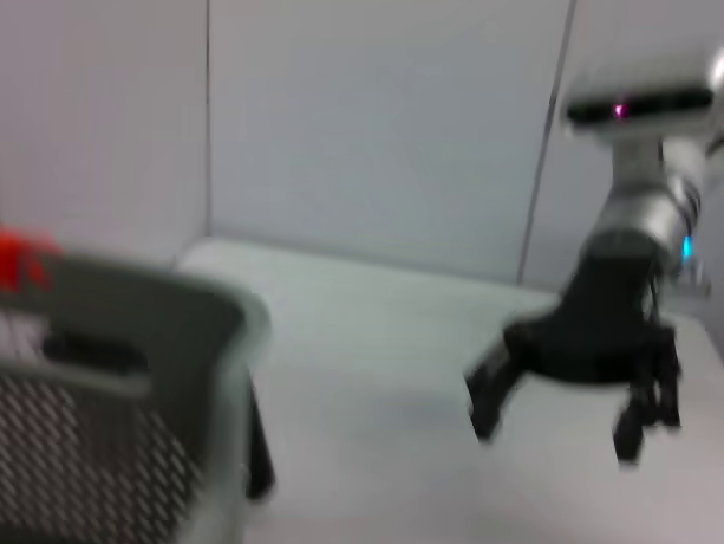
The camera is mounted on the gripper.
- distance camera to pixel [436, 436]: 22 inches
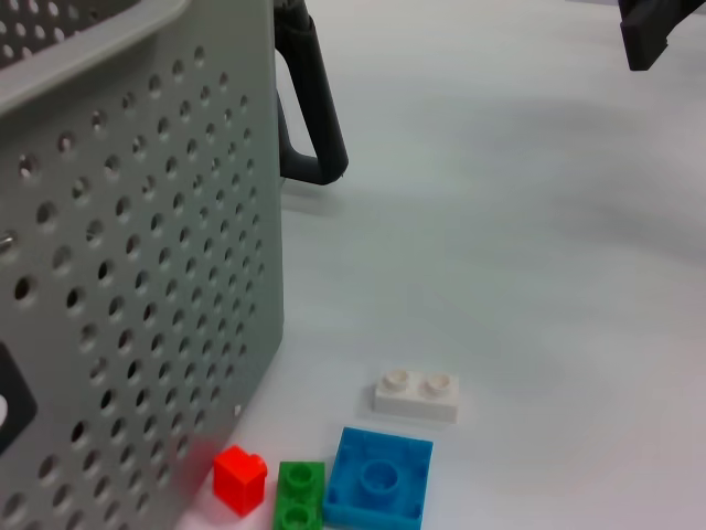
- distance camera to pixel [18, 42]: 11 inches
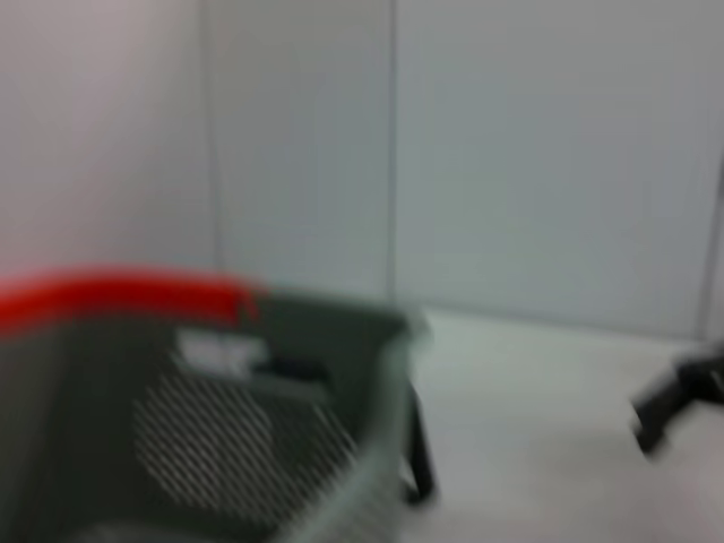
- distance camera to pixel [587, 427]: 24 inches
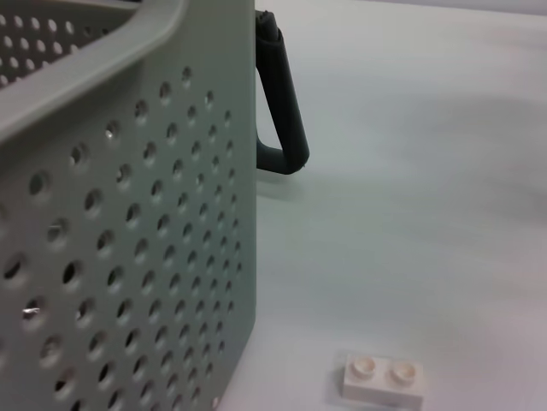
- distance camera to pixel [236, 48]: 6 inches
